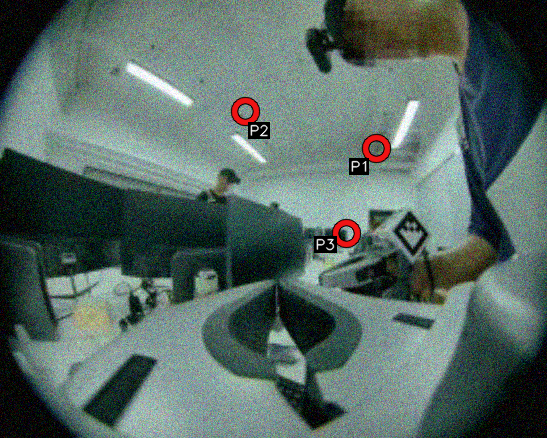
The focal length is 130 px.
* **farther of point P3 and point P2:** point P3
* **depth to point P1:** 9 feet
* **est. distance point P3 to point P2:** 12 feet
